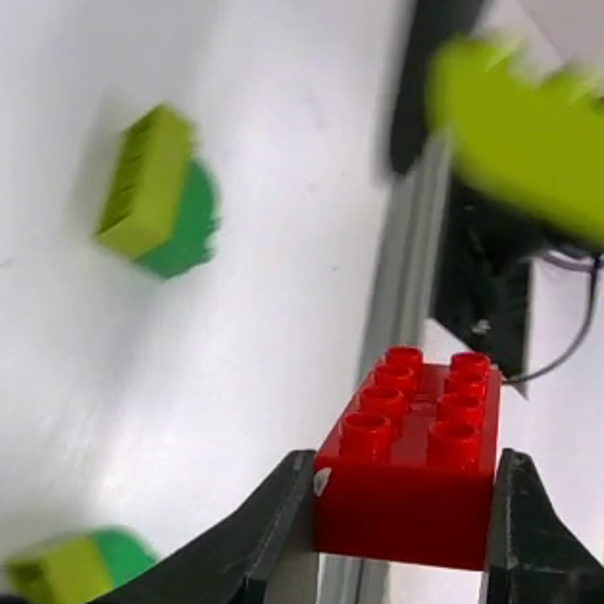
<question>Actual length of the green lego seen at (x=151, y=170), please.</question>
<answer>About 0.07 m, I think.</answer>
